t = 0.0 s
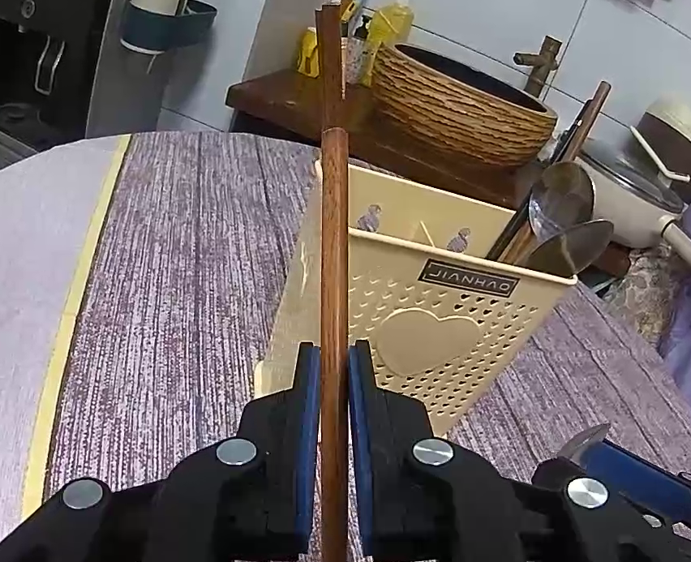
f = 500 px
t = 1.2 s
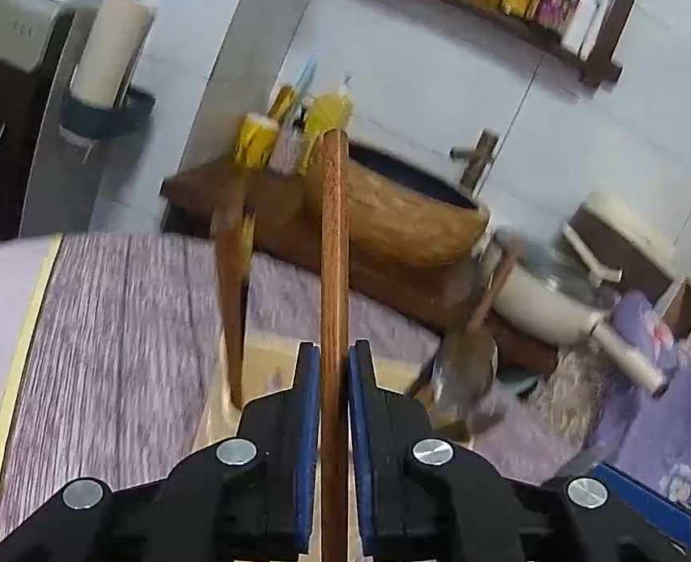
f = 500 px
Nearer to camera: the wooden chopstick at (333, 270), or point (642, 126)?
The wooden chopstick at (333, 270).
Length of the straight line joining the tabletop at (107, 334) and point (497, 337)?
65.0 cm.
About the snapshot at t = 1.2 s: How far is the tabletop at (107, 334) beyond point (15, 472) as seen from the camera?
16.6 cm.
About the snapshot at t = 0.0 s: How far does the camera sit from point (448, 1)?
105.1 cm.
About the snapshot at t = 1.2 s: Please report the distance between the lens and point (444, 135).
118.1 cm.
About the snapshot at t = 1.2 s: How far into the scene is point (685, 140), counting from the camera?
108.2 cm.
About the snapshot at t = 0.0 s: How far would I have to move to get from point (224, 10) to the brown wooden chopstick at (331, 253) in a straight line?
87.2 cm.
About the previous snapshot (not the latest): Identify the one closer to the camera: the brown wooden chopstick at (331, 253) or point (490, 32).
The brown wooden chopstick at (331, 253).
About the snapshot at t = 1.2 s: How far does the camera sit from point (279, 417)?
9.7 cm.
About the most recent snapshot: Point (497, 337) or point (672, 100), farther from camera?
Point (672, 100).
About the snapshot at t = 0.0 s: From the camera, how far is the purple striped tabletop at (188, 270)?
38.9 cm.
